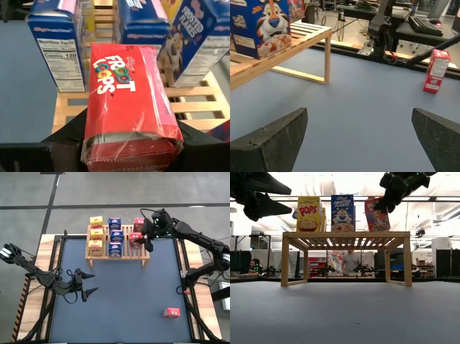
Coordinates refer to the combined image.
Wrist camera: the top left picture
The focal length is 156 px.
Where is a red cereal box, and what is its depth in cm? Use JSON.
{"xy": [127, 107], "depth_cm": 6.8}
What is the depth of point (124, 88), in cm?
7.5
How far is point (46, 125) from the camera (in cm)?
37.3
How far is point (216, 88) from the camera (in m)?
0.246
